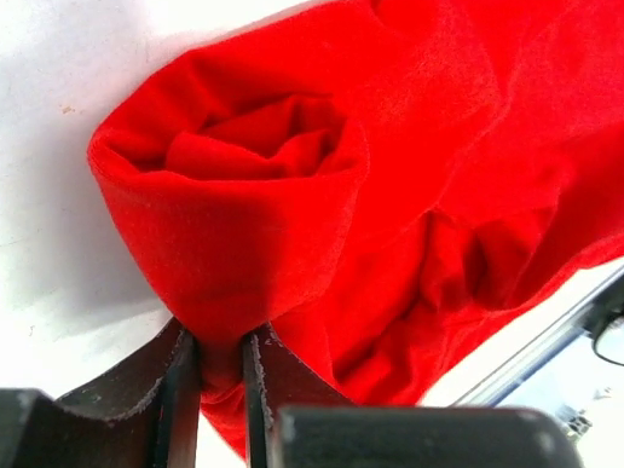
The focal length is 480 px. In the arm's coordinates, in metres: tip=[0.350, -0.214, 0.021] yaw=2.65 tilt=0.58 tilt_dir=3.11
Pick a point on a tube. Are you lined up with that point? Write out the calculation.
Tube: at (234, 192)
Where the gripper would land: (210, 293)
Error right in the picture: about -0.006 m, ignoring height (the point only appears right of the landing spot because of the viewpoint)
Error up in the picture: about 0.054 m
Picture right, in the arm's axes = (cos(yaw), sin(yaw)) = (cos(2.65), sin(2.65)) = (-0.882, 0.472)
Picture up, in the arm's axes = (-sin(yaw), cos(yaw)) = (-0.472, -0.882)
Move = error right * picture right + error up * picture up = -0.006 * (-0.882, 0.472) + 0.054 * (-0.472, -0.882) = (-0.020, -0.050) m
Target = tip + move = (0.350, -0.214) + (-0.020, -0.050) = (0.330, -0.264) m
Distance to move = sqrt((-0.020)^2 + (-0.050)^2) = 0.054 m
Lined up (within 0.02 m)? 0.054 >= 0.02, so no
